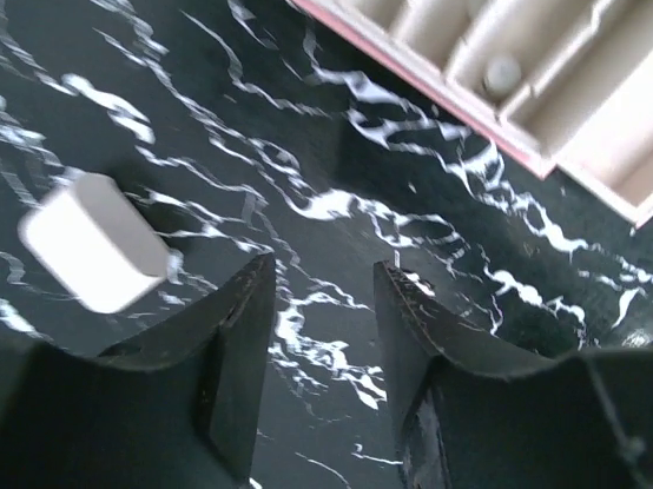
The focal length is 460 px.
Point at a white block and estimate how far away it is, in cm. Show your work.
Pixel: (94, 242)
Edges: (52, 192), (139, 299)
Size in the image = √((139 - 52)² + (299 - 192)²) = 138 px
Physical size ≈ 7.2 cm
Distance from the camera = focal length × physical size / size in the image = 460 × 7.2 / 138 = 24.0 cm
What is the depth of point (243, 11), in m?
0.217
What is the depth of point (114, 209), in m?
0.250
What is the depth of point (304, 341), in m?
0.275
